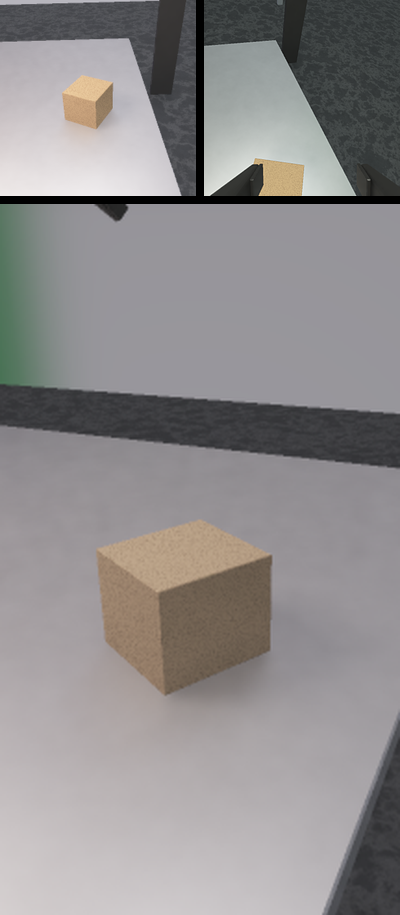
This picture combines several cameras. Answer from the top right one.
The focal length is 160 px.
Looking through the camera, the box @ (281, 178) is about 0.33 m away.
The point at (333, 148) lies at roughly 1.34 m from the camera.
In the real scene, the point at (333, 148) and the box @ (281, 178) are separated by 1.09 m, point to point.
